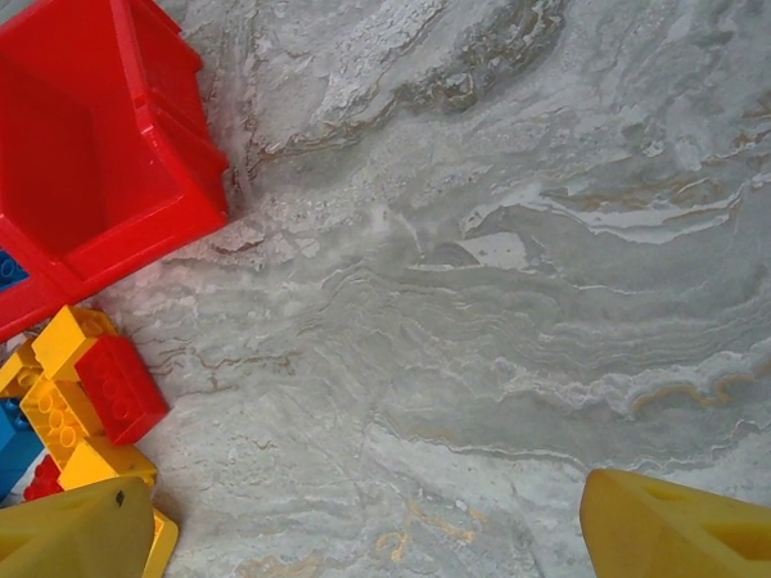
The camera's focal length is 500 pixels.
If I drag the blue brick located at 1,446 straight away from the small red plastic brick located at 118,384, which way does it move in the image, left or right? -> Left.
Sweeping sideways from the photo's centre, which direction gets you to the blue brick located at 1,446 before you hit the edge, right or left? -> Left.
